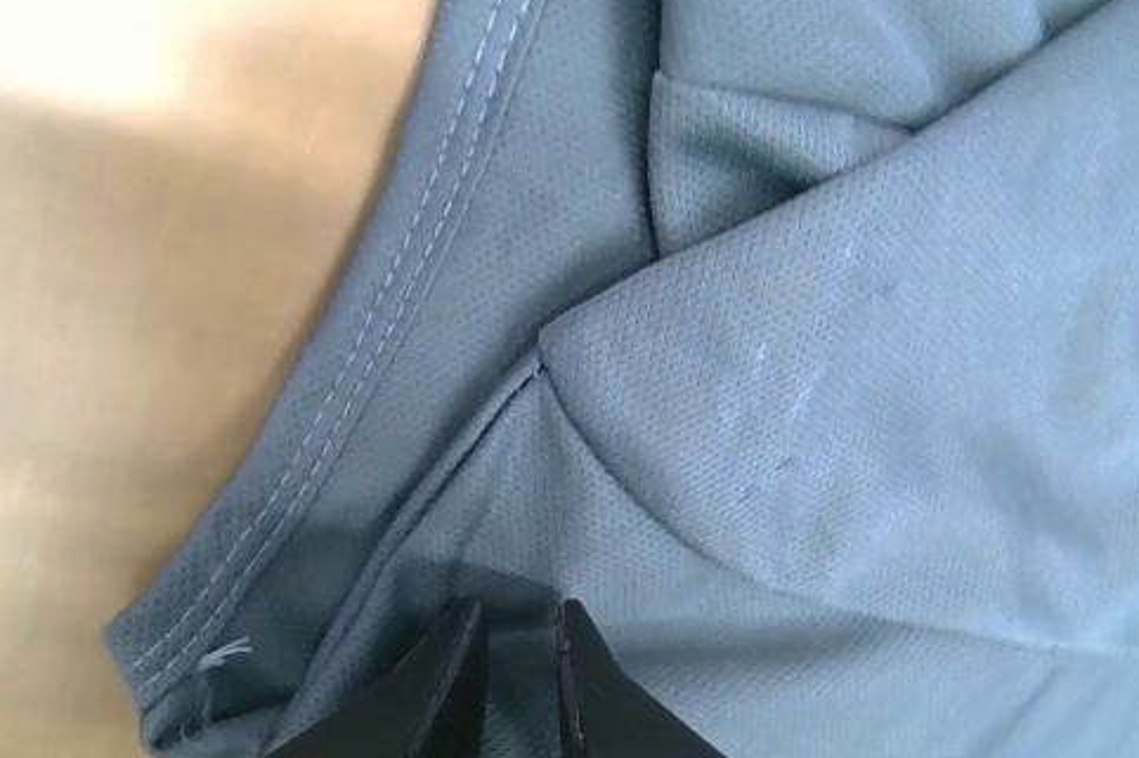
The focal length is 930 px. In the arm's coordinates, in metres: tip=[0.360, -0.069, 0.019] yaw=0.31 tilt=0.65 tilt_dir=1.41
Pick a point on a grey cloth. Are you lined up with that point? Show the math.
Grey cloth: at (818, 305)
Where the gripper would land, going straight down: (514, 620)
Gap right in the picture ≈ 0.048 m
Gap up in the picture ≈ 0.050 m
Picture right, in the arm's axes = (cos(yaw), sin(yaw)) = (cos(0.31), sin(0.31)) = (0.952, 0.305)
Picture up, in the arm's axes = (-sin(yaw), cos(yaw)) = (-0.305, 0.952)
Move = gap right × picture right + gap up × picture up = 0.048 × (0.952, 0.305) + 0.050 × (-0.305, 0.952) = (0.030, 0.062) m
New position = tip + move = (0.360, -0.069) + (0.030, 0.062) = (0.390, -0.007) m
Distance to move = √(0.030² + 0.062²) = 0.069 m
Lined up (within 0.02 m)? 0.069 ≥ 0.02, so no
